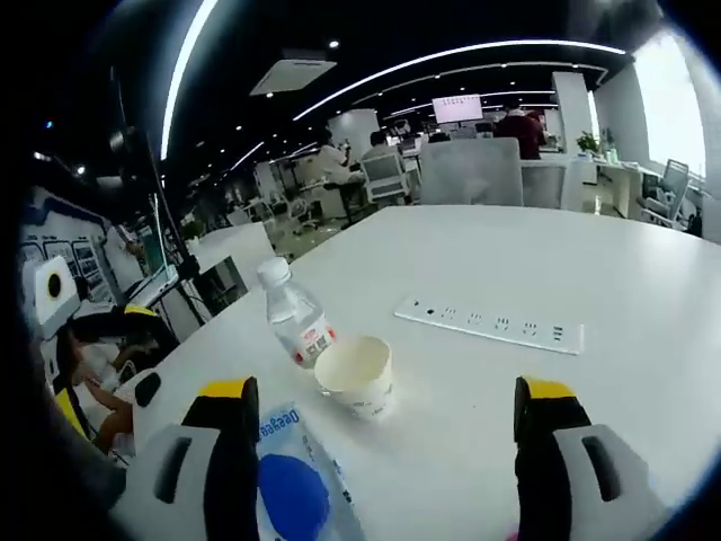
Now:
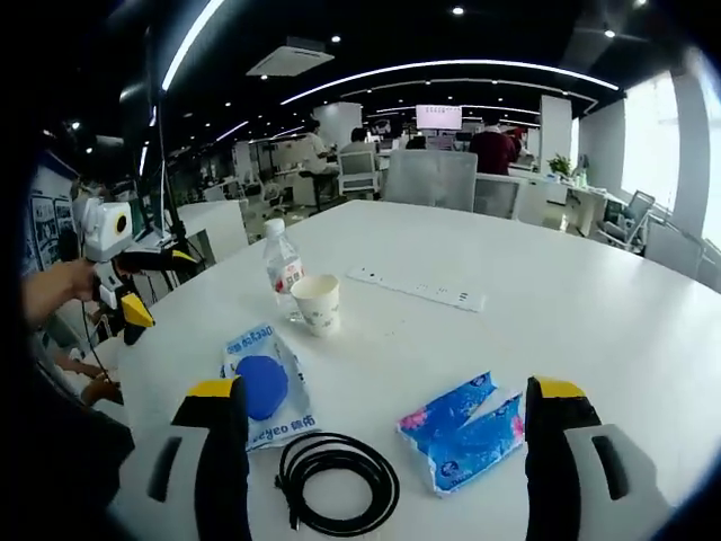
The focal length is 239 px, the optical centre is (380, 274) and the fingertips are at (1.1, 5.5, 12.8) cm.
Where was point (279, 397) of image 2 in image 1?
[319, 520]
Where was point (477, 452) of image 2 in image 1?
out of view
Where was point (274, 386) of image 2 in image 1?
[308, 503]
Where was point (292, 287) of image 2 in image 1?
[317, 364]
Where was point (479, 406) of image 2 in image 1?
out of view
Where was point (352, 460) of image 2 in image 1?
out of view
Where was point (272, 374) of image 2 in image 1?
[303, 485]
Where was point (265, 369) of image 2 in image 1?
[293, 477]
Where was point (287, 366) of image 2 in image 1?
[325, 475]
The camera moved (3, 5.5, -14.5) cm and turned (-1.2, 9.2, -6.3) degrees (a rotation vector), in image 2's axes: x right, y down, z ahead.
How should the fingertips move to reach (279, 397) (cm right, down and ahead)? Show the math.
Match in image 1: (319, 520)
Lens distortion: too large to triangulate
Depth ~ 26.2 cm
Right of the camera ~ -13.2 cm
Down from the camera ~ 16.0 cm
Offset = (right, down, depth) - fingertips = (-13.2, 16.0, 26.2) - (1.1, 5.5, 12.8) = (-14.3, 10.5, 13.4) cm
If I closed now, would that point be between the fingertips? no
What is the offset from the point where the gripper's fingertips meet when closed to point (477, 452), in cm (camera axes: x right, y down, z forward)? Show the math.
Match in image 1: out of view, so can't triangulate
Depth ~ 17.3 cm
Right of the camera ~ 9.5 cm
Down from the camera ~ 17.6 cm
Offset = (right, down, depth) - fingertips = (9.5, 17.6, 17.3) - (1.1, 5.5, 12.8) = (8.4, 12.1, 4.5) cm
If I closed now, would that point be between the fingertips? no
